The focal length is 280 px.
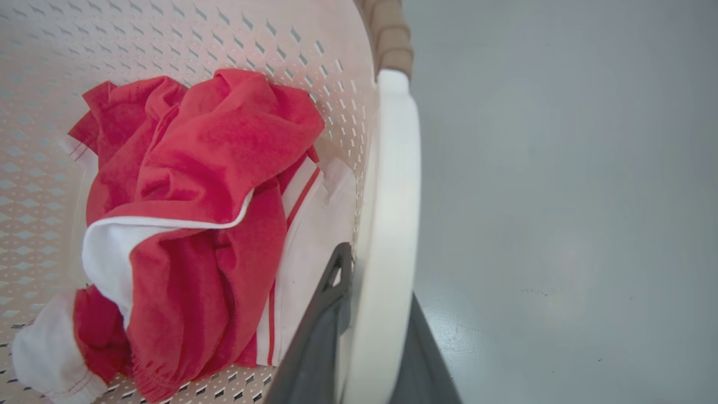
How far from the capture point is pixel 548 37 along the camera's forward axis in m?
0.286

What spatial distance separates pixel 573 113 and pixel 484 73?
0.332 ft

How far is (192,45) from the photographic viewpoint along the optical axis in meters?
0.148

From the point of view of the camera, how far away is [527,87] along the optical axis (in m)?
0.282

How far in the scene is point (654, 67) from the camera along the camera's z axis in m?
0.292

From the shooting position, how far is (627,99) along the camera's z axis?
285mm

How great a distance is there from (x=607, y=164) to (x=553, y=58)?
0.414 feet

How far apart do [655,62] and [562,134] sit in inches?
6.42

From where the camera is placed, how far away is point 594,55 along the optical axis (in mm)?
289

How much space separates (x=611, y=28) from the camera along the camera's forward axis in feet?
0.967

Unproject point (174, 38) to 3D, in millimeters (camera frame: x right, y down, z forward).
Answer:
(-99, -101, 146)

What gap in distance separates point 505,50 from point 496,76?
0.032m

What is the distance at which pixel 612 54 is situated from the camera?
0.291 metres

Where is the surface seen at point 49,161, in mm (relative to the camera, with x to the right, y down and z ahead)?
(-224, -46, 191)

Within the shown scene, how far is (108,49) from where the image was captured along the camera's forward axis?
157 millimetres

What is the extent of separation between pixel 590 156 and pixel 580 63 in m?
0.106

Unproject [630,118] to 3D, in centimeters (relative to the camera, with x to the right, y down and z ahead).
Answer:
(29.3, -11.4, 28.1)

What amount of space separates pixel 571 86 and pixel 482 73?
0.095 m
